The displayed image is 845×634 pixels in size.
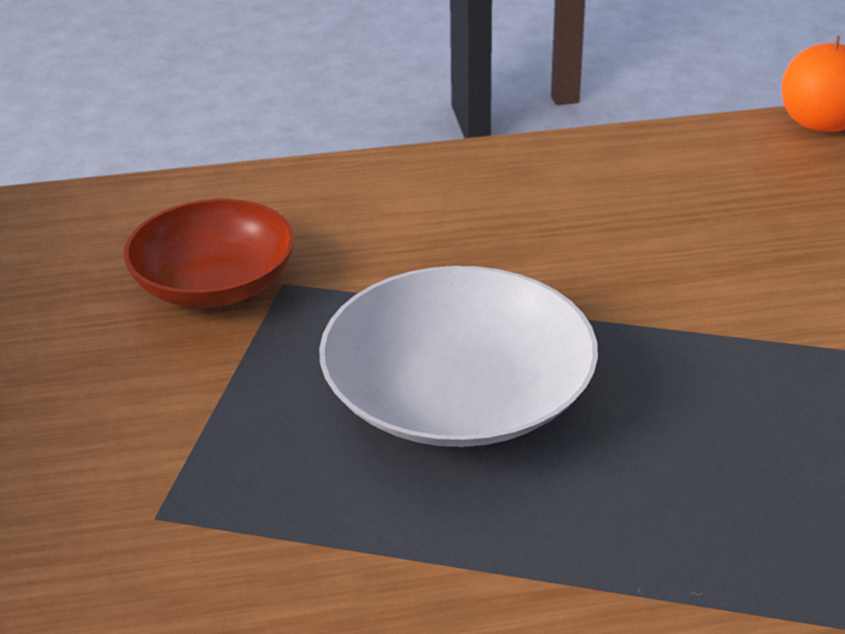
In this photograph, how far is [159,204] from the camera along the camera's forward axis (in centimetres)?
93.0

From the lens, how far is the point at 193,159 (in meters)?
2.81

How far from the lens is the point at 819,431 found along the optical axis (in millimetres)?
715

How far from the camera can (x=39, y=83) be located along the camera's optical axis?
3.13 meters

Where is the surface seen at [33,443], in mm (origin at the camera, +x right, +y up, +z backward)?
(-226, -73, -724)

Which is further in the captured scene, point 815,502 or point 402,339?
point 402,339

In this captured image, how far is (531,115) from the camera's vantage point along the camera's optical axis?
293.1cm

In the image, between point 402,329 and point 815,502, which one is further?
point 402,329

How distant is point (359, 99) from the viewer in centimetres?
301.7

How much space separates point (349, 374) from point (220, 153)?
2.16 m

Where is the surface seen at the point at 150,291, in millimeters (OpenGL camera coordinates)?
(-175, 17, -800)

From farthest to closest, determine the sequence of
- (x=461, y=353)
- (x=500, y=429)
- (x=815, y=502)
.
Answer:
1. (x=461, y=353)
2. (x=500, y=429)
3. (x=815, y=502)

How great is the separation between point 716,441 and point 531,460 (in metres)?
0.11

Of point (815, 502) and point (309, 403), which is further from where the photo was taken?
point (309, 403)

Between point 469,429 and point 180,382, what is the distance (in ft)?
0.60

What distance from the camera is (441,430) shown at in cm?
71.8

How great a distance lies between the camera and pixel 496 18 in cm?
337.4

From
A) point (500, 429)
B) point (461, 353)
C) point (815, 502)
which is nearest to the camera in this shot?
point (815, 502)

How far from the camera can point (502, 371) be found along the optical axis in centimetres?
75.9

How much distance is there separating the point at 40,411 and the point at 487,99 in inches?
82.51

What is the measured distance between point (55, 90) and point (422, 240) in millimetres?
2449

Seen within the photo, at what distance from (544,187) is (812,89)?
22.1 centimetres

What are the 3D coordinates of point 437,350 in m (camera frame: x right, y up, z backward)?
(0.010, -0.021, -0.776)
